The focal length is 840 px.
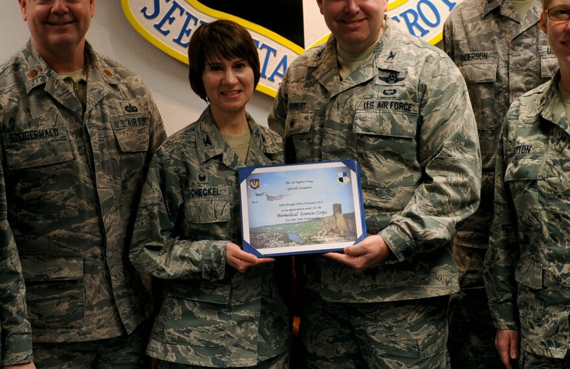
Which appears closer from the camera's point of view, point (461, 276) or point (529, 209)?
point (529, 209)

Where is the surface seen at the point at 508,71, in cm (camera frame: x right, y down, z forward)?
(76, -38, 279)

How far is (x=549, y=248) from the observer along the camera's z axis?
7.43 ft

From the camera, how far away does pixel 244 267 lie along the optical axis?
2.36 metres

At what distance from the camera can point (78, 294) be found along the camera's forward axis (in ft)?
8.19

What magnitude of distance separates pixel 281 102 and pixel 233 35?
1.23ft

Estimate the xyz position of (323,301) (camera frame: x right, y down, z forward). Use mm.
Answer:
(118, 352, 2552)

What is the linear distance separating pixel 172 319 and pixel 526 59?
1.43 meters

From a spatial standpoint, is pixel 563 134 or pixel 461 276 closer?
pixel 563 134

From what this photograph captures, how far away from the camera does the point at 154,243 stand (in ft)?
8.07

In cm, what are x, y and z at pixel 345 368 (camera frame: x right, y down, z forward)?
(19, 55, 255)

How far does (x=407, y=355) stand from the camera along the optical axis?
244 cm

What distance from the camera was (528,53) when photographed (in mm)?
2759

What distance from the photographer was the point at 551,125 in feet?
7.51

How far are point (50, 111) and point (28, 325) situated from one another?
0.66 meters

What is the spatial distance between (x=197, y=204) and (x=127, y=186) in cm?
27

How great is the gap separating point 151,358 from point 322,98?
1.11 meters

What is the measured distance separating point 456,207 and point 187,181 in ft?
2.61

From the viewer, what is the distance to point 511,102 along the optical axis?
2717 mm

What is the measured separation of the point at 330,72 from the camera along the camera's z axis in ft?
8.43

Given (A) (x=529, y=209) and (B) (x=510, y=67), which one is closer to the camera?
(A) (x=529, y=209)
